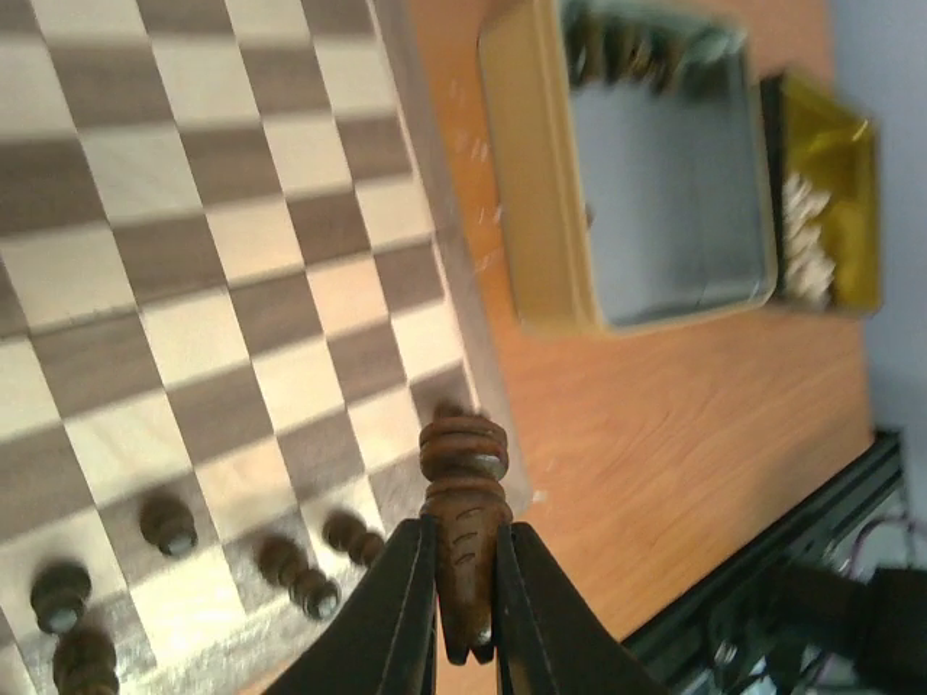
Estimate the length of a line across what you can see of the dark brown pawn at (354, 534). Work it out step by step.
Actual size ≈ 1.3 cm
Opposite edges: (343, 551), (362, 523)
Size in pixels = sqrt((362 - 343)^2 + (551 - 523)^2) = 34 px
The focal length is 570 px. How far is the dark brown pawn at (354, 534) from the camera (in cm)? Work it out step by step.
Distance from the camera = focal length * actual size / size in pixels = 570 * 1.3 / 34 = 21.8 cm
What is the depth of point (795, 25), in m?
0.52
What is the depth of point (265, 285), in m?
0.21
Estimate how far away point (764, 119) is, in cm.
40.5
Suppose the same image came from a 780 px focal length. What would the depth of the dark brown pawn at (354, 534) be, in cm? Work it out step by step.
Distance from the camera = focal length * actual size / size in pixels = 780 * 1.3 / 34 = 29.8 cm
